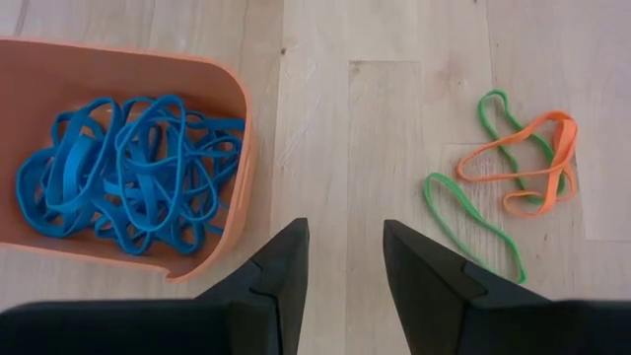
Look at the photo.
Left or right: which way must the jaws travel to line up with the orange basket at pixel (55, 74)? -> left
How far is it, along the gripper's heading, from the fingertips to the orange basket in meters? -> around 0.092 meters
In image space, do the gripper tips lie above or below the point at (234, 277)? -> above
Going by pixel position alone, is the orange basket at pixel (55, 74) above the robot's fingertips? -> yes
